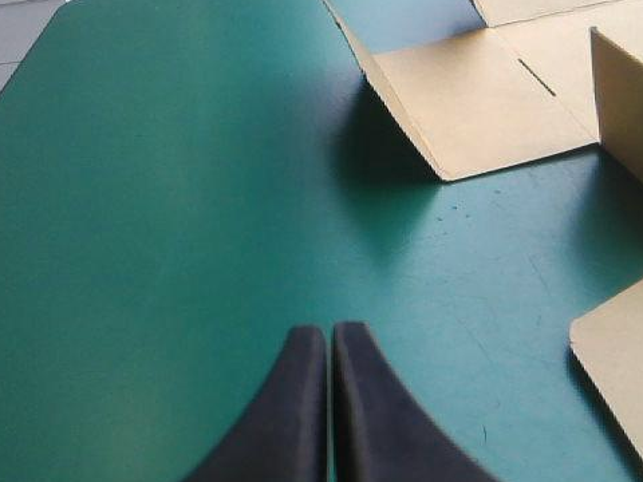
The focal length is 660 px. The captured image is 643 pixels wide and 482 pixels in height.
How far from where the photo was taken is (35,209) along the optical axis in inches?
17.65

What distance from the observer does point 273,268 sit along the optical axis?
0.38 meters

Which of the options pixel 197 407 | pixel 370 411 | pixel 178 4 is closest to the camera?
pixel 370 411

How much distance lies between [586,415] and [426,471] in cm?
24.4

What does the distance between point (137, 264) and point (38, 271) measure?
0.06 m

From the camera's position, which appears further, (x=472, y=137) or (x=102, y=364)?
(x=472, y=137)

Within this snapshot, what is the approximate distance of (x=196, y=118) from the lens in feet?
1.67

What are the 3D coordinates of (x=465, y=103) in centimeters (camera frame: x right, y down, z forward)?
(10.5, -10.0, 47.7)

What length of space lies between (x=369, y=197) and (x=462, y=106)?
11.8 centimetres

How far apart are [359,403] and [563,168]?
358 mm

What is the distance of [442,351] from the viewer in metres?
0.32

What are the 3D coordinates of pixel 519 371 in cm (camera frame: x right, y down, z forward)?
(9.1, 6.0, 31.0)

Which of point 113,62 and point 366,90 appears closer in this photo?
point 366,90

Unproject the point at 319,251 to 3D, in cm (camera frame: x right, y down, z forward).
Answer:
(-0.1, 0.6, 38.5)

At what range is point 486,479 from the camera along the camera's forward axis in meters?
0.07

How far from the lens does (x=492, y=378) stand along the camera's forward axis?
30.9cm

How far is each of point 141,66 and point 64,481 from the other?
390mm

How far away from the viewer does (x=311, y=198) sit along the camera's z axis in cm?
42.0

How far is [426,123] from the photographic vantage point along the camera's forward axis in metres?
0.47

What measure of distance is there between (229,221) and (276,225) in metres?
0.03

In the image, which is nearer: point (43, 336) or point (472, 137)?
point (43, 336)

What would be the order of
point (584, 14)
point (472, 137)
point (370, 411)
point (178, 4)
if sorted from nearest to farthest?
point (370, 411), point (472, 137), point (584, 14), point (178, 4)

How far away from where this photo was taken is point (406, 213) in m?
0.40
